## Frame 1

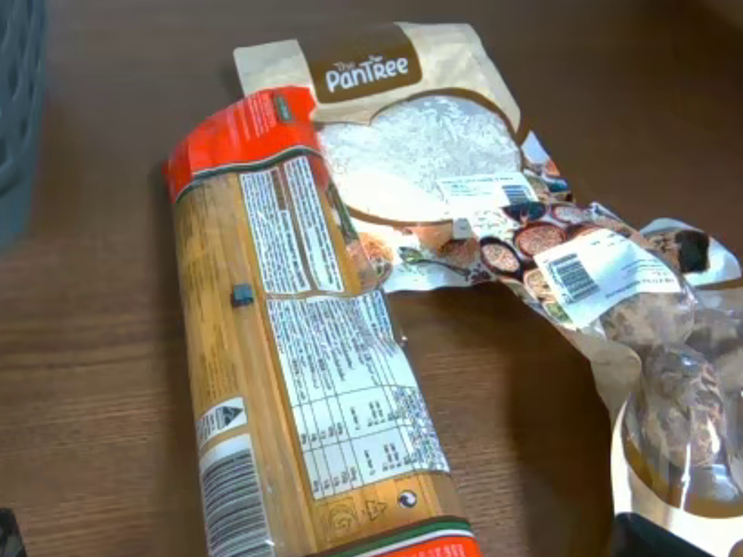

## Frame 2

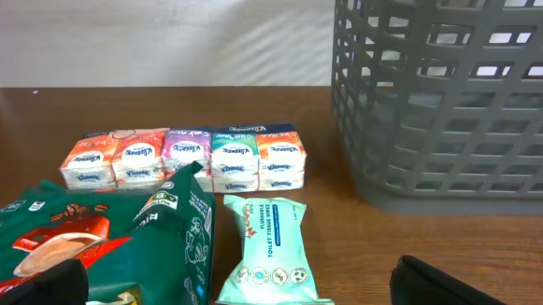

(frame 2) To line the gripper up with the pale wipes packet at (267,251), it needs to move 2 centimeters to the right.
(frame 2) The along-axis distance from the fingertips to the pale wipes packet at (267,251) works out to 13 centimeters.
